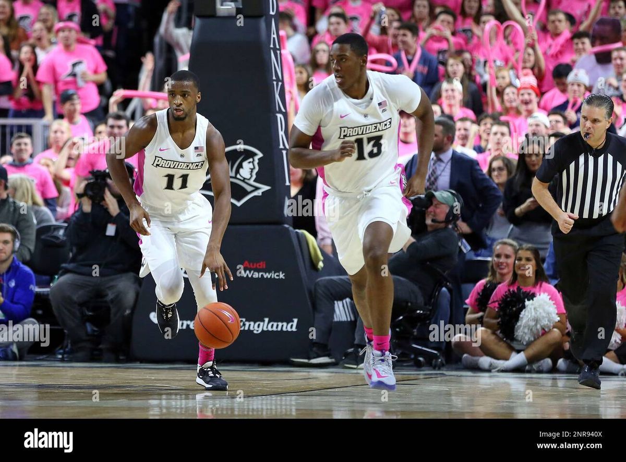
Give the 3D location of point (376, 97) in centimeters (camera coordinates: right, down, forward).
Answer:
(43, -90, 656)

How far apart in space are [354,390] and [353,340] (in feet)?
9.15

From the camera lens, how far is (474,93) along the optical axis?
502 inches

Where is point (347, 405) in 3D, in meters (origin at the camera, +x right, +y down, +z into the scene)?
(0.20, 0.99, 5.53)

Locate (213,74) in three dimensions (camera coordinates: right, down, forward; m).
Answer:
(-0.93, -1.45, 9.02)

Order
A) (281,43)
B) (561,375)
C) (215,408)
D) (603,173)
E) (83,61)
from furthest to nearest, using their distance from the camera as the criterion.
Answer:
1. (83,61)
2. (281,43)
3. (561,375)
4. (603,173)
5. (215,408)

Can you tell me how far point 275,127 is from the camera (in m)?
9.03

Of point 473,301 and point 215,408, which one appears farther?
point 473,301

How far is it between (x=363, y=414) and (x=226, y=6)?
5.11 m

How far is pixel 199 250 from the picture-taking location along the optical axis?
7016mm

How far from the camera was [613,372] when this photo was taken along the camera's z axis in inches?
335

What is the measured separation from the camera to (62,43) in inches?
548

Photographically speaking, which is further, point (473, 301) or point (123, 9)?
point (123, 9)

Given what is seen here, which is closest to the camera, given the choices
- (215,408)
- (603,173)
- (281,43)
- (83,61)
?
(215,408)

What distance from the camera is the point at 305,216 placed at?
33.9ft

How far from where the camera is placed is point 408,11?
14820 mm

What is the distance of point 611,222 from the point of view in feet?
22.6

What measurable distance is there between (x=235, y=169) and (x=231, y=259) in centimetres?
84

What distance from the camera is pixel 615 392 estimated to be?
6.62 metres

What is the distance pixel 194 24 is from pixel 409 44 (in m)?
4.55

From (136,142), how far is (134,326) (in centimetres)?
288

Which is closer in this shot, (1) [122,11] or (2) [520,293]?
(2) [520,293]

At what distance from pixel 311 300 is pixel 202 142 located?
2.61 meters
